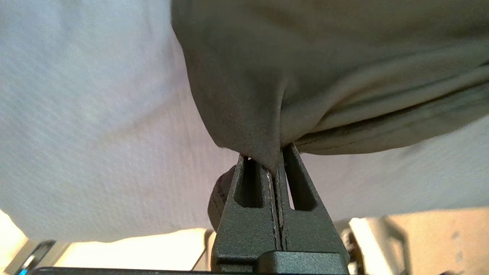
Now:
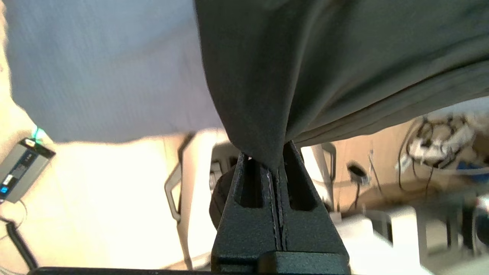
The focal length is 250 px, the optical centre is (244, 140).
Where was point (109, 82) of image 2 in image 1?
[85, 173]
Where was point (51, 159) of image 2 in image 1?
hidden
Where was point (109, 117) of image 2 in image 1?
[86, 216]
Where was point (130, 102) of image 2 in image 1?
[111, 197]
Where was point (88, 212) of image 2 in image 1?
out of view
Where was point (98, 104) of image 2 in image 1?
[71, 201]
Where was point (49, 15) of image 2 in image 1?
[18, 95]
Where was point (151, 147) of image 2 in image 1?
hidden
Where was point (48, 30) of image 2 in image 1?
[15, 113]
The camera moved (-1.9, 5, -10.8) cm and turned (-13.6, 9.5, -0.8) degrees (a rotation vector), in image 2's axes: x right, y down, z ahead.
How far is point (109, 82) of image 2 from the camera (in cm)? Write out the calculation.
Match in image 1: (85, 173)
Lens distortion: small
Corrected for the turn = (85, 173) rotated by (13.6, -9.5, 0.8) degrees = (20, 111)
Parallax in x = 20 - 109 = -89 px
Pixels from centre = 20 - 244 = -224 px
Depth = (focal length * move right - pixels from centre * move ahead) / parallax = (250 * (-1.9) - (-224) * (-10.8)) / (-89) = (-475 - 2419.2) / (-89) = -2894.2 / (-89) = 32.5 cm
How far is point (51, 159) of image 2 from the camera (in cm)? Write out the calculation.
Match in image 1: hidden, so can't triangulate
Depth: about 82.4 cm
